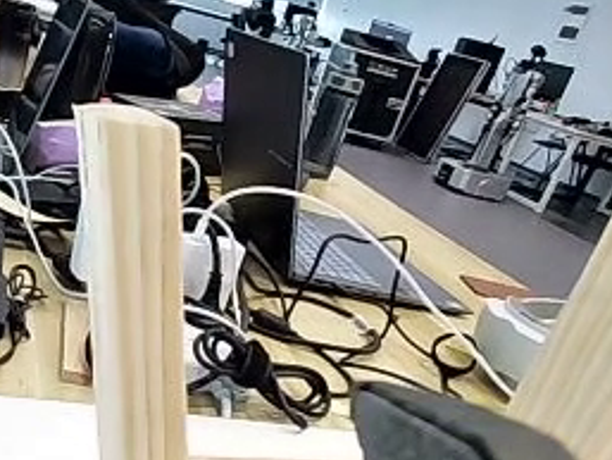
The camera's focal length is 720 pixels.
Prompt: Judging by depth only, is the point at (503, 322) nearer to the viewer than the point at (34, 144)? (Y/N)
Response: Y

Prompt: Judging by depth only, is the point at (120, 158) nearer to the viewer than the point at (458, 287)? (Y/N)
Response: Y

Prompt: Judging by depth only, is the point at (365, 256) nearer to the viewer than the point at (413, 363)? (Y/N)
Response: N

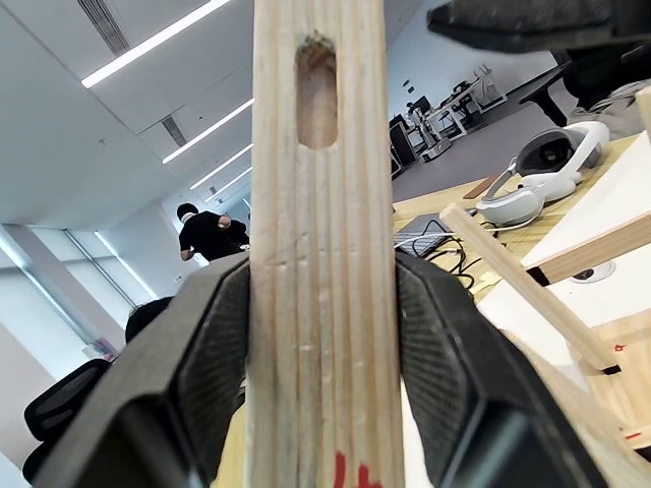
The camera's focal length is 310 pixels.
Prompt: Judging by depth only, is the point at (604, 139) nearer to the viewer than the point at (185, 307)? (Y/N)
Response: N

Prompt: Judging by depth only, is the point at (375, 415) nearer to the viewer than the point at (429, 256)? (Y/N)
Response: Y

Prompt: Judging by depth only, is the point at (571, 190) nearer to the viewer than the point at (377, 390)? (Y/N)
Response: N

